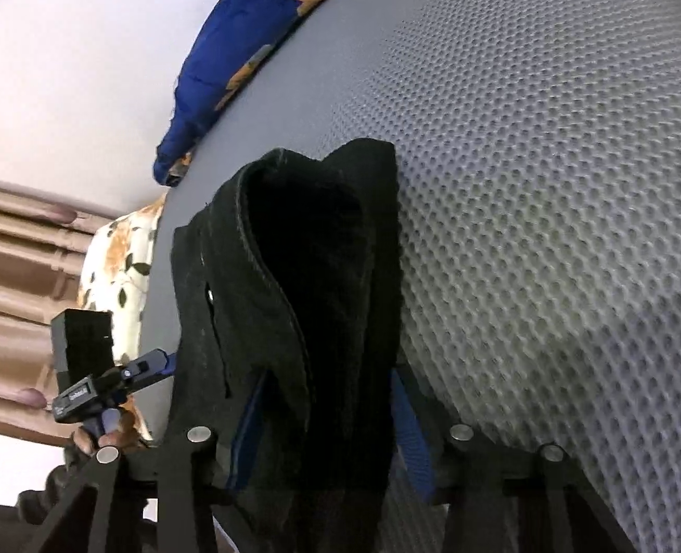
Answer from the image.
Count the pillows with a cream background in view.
There is one pillow with a cream background.

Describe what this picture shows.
A folded black piece of clothing lies on a grey textured surface between gripper jaws, with another gripper held by a hand at the left, a blue patterned fabric item and a cream floral pillow beyond, and a brownish-pink curtain in the background.

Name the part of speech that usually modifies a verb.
An adverb usually modifies a verb.

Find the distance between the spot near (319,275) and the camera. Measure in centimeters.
12.9 centimeters.

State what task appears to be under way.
Someone seems to be folding or handling a dark garment with hand-held grippers.

